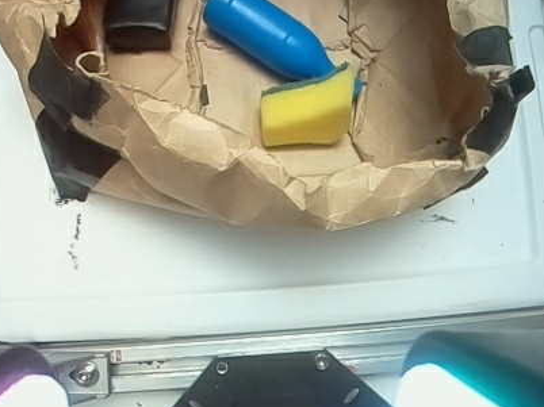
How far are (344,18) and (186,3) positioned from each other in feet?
0.309

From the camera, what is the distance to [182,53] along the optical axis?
10.16 inches

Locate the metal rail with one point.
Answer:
(161, 357)

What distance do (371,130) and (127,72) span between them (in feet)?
0.476

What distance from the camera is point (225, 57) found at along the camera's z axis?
10.29 inches

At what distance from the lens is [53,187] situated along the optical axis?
0.253m

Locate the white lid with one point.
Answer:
(253, 277)

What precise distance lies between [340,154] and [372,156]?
19 mm

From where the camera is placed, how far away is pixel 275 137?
0.818 feet

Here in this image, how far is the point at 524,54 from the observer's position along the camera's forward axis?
0.295 meters

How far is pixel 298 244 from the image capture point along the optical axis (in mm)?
265

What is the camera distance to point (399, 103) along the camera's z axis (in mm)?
265

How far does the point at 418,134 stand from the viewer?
10.29 inches

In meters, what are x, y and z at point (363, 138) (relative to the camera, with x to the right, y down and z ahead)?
(0.053, -0.038, 0.266)

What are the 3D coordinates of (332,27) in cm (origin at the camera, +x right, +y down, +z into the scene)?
(3.6, -10.4, 27.0)
